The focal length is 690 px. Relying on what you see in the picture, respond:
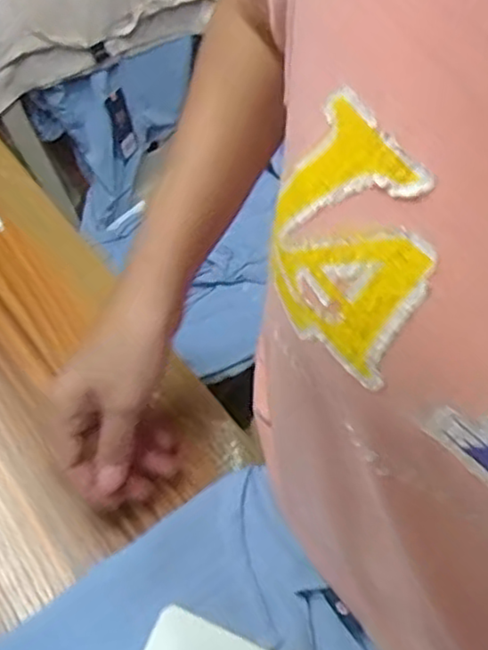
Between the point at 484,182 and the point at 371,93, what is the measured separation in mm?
38

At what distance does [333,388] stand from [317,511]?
0.135 m

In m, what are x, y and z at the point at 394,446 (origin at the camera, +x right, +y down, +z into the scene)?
(0.043, 0.034, 0.199)

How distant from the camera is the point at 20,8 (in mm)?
943

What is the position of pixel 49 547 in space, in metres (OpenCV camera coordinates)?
(-0.114, 0.129, 0.418)

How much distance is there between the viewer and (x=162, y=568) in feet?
1.234

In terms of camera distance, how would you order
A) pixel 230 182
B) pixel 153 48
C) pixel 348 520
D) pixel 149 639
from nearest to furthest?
pixel 348 520 < pixel 149 639 < pixel 230 182 < pixel 153 48

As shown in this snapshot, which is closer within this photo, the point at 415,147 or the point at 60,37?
the point at 415,147

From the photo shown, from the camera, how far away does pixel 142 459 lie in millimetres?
424

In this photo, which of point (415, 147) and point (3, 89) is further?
point (3, 89)

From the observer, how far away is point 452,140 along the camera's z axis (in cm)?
15.3

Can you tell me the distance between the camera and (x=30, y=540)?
1.379 feet

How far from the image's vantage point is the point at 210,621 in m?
0.366

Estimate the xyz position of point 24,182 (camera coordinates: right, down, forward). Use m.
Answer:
(-0.192, -0.126, 0.598)

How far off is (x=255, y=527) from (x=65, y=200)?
91.8 cm

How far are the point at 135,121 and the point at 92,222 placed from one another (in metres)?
0.185

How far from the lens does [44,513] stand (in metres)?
0.429

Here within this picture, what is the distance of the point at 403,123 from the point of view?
161mm

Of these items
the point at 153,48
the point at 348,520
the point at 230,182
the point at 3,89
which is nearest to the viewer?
the point at 348,520

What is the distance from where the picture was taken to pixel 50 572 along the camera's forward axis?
412mm

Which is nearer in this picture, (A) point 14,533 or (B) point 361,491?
(B) point 361,491

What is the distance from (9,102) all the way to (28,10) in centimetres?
13.3
